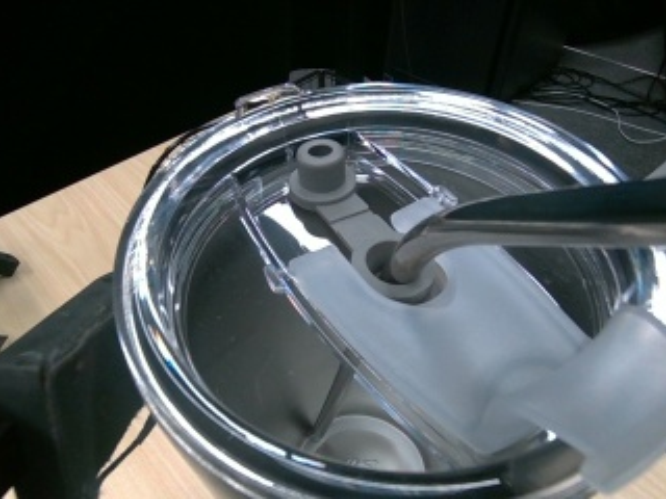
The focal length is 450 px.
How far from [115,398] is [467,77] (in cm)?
177.1

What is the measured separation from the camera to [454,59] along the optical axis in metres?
1.608

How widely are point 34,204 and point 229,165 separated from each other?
540 millimetres

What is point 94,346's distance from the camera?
66mm

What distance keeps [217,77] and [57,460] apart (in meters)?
1.128

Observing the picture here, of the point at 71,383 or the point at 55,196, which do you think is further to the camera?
the point at 55,196

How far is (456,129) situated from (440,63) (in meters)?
1.701

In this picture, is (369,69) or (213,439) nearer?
(213,439)

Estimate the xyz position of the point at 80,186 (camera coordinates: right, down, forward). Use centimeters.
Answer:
(-31.2, -7.8, 55.6)

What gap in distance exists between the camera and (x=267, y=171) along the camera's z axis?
11.2cm

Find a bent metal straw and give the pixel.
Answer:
[571, 221]

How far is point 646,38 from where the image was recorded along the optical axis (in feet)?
6.023

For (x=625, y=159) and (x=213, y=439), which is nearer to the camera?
(x=213, y=439)

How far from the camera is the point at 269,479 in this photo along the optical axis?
57 mm

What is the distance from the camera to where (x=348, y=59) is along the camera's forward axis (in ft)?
5.257

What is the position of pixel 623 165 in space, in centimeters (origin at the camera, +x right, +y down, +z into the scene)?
(102.4, -29.7, 157.7)

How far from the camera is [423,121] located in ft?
0.382

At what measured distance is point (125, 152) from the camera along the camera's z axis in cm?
98.4
